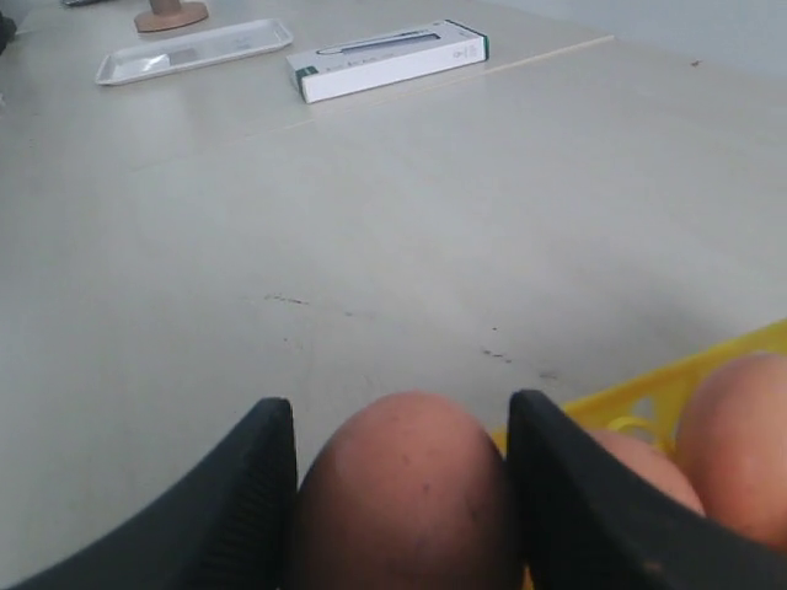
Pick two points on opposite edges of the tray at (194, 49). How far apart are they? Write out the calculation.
Actual size ≈ 25.6 cm
Edges: (99, 71), (288, 29)
Size in pixels = √((288 - 99)² + (71 - 29)²) = 194 px
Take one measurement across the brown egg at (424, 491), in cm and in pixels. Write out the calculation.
Actual size ≈ 3.7 cm
Edges: (300, 491), (510, 491)
Size in pixels = 510 - 300 = 210 px
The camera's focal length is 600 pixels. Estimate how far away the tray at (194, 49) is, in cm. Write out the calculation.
Depth = focal length · actual size / size in pixels = 600 · 25.6 / 194 = 79.2 cm
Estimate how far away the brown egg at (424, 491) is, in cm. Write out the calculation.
Depth = focal length · actual size / size in pixels = 600 · 3.7 / 210 = 10.6 cm
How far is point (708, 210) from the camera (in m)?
0.35
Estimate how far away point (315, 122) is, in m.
0.56
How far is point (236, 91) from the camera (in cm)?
66.6
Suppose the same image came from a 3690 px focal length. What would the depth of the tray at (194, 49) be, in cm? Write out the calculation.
Depth = focal length · actual size / size in pixels = 3690 · 25.6 / 194 = 486.9 cm
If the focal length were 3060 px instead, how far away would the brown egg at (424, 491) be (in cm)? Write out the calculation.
Depth = focal length · actual size / size in pixels = 3060 · 3.7 / 210 = 53.9 cm
